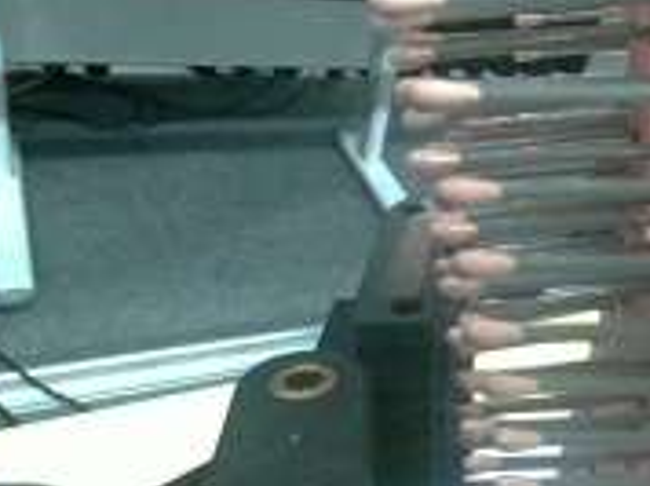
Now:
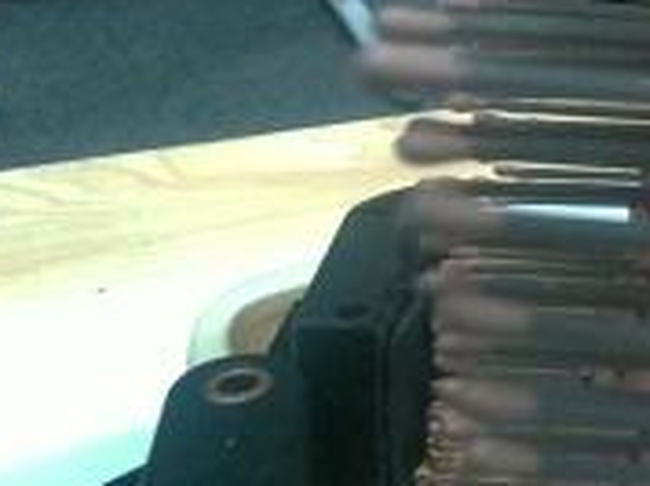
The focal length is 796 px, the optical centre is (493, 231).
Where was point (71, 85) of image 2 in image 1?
[111, 242]
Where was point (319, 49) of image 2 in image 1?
[341, 206]
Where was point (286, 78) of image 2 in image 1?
[310, 235]
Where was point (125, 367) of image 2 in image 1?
out of view
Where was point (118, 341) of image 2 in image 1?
out of view
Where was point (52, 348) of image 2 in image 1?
out of view
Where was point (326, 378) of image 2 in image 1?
on the gripper
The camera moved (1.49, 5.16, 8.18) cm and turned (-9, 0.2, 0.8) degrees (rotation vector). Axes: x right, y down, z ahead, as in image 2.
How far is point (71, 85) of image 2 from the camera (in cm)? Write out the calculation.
Same point in image 1: (111, 242)
Lens distortion: small
With the camera's turn undone = (111, 242) rotated by (9, -0.2, -0.8) degrees = (103, 122)
Shift in y = 122 − 85 = 37 px
Pixels from centre = 122 − 231 = -109 px
Depth = (focal length × move down − pixels from centre × move ahead) ÷ shift = (796 × 5.16 − (-109) × 8.18) ÷ 37 = (4107.36 − (-891.62)) ÷ 37 = 4998.98 ÷ 37 = 135.1 cm
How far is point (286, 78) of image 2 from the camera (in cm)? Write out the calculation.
Same point in image 1: (310, 235)
Lens distortion: small
With the camera's turn undone = (310, 235) rotated by (9, -0.2, -0.8) degrees = (304, 112)
Shift in y = 112 − 78 = 34 px
Pixels from centre = 112 − 231 = -119 px
Depth = (focal length × move down − pixels from centre × move ahead) ÷ shift = (796 × 5.16 − (-119) × 8.18) ÷ 34 = (4107.36 − (-973.42)) ÷ 34 = 5080.78 ÷ 34 = 149.4 cm
